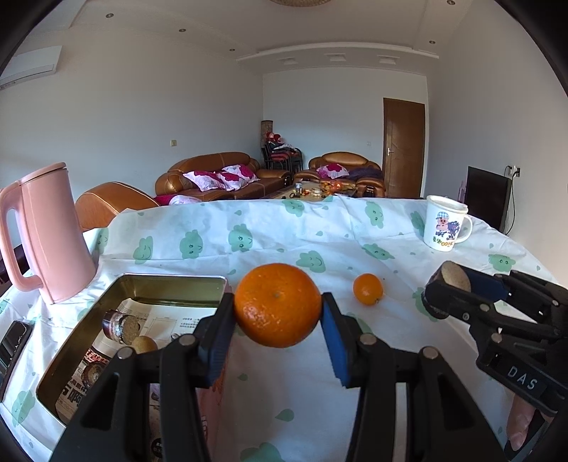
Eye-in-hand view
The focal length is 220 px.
### Tell me the distance from the viewpoint to the spot at x=366, y=115. Report lengths in m. Reply in plain English.
In camera coordinates, the spot at x=366, y=115 has a depth of 3.51 m.

### Where along the depth axis is the spot at x=328, y=118, counting from the camera? Report lengths in m. Reply in plain English.
From the lens, the spot at x=328, y=118 is about 3.80 m away.

### Find the distance between the spot at x=366, y=140 and the spot at x=366, y=115. Report lengths in m. Reply in plain English.
Going straight from the spot at x=366, y=140 to the spot at x=366, y=115 covers 0.54 m.

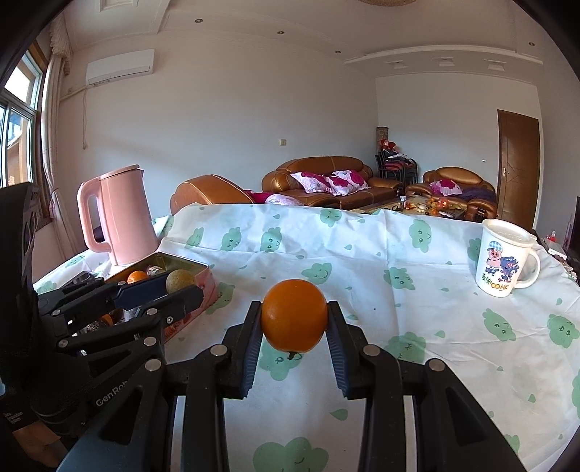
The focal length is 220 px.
### Tell me the distance from the viewpoint to the spot at x=463, y=167. Report lengths in m. Reply in plain English.
In camera coordinates, the spot at x=463, y=167 has a depth of 2.90 m.

### Where along the depth axis is the spot at x=367, y=356, counting from the camera? Report lengths in m. Reply in plain English.
From the lens, the spot at x=367, y=356 is about 0.07 m away.

### Find the distance between the spot at x=394, y=72 and the spot at x=310, y=176. Report lengths in m. Reply in plain English.
Going straight from the spot at x=394, y=72 to the spot at x=310, y=176 covers 3.30 m.

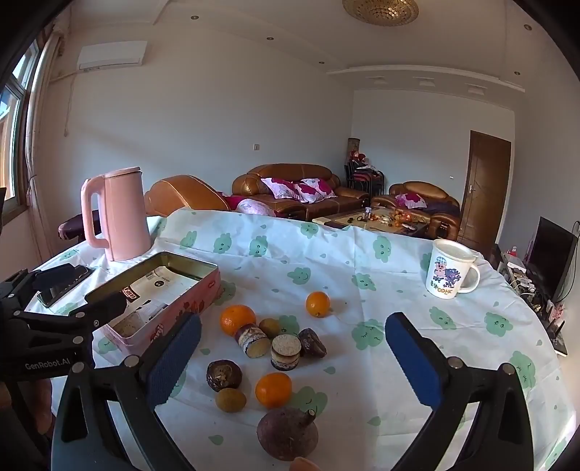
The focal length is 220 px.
### Tell me the distance from the viewpoint to the spot at x=299, y=336. Report lengths in m. Reply in plain English.
In camera coordinates, the spot at x=299, y=336 has a depth of 0.25 m.

### Where along the depth axis is the spot at x=299, y=319, counting from the camera? Report lengths in m. Reply in plain English.
From the lens, the spot at x=299, y=319 is about 0.31 m away.

### Find the distance between the spot at x=435, y=257 and the spot at x=299, y=319. Report lengths in m. Reply in plain English.
Going straight from the spot at x=435, y=257 to the spot at x=299, y=319 covers 0.28 m.

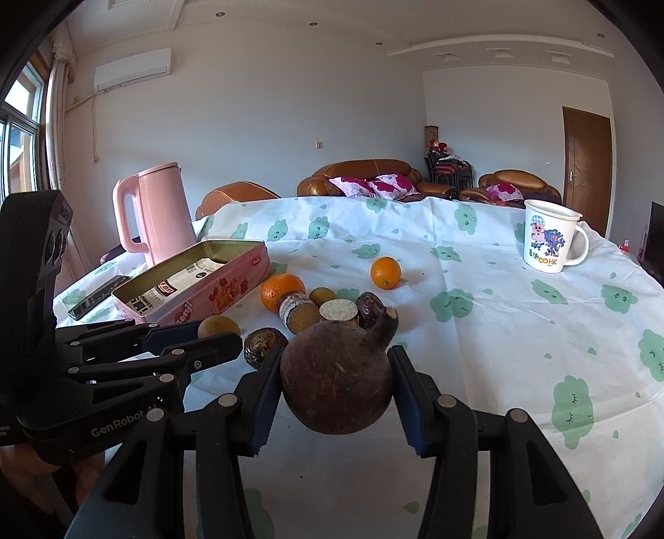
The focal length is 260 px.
### Tell me the distance from the viewpoint to the spot at x=321, y=486. Report lengths in m. Reply in plain English.
In camera coordinates, the spot at x=321, y=486 has a depth of 0.11 m.

### Where along the depth axis is the spot at x=539, y=262, counting from the camera? Report lengths in m. Reply in plain English.
From the lens, the spot at x=539, y=262 is about 0.29 m away.

### Find the distance between the spot at x=280, y=263 and the spot at x=321, y=486. Report lengths in m. Reply in plain English.
Going straight from the spot at x=280, y=263 to the spot at x=321, y=486 covers 0.32 m.

